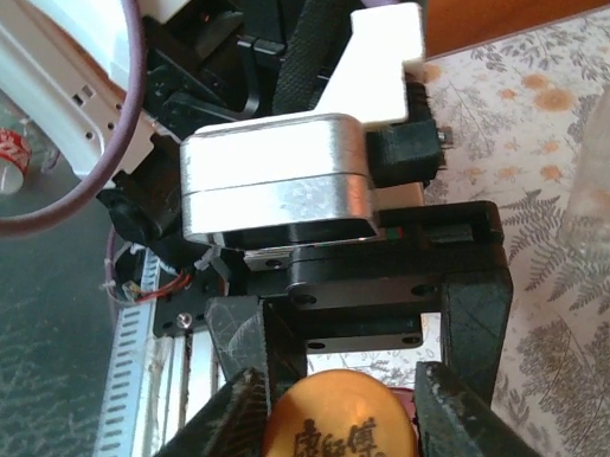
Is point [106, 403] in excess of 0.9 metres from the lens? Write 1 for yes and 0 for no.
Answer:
0
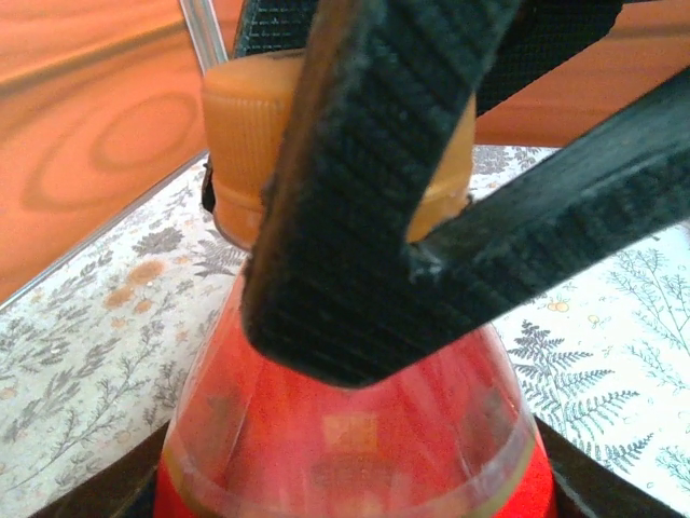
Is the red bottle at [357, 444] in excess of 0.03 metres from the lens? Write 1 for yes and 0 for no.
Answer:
1
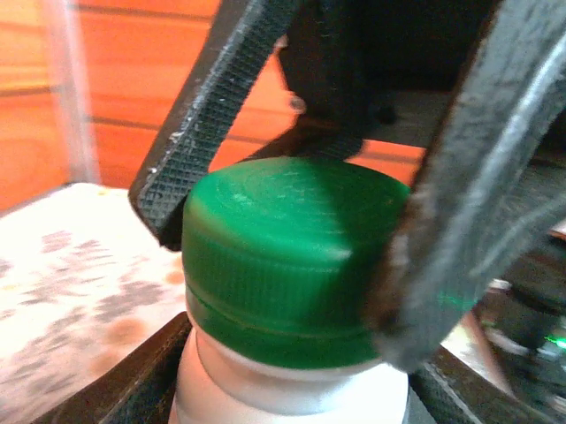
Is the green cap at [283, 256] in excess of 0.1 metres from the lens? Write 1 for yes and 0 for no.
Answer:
0
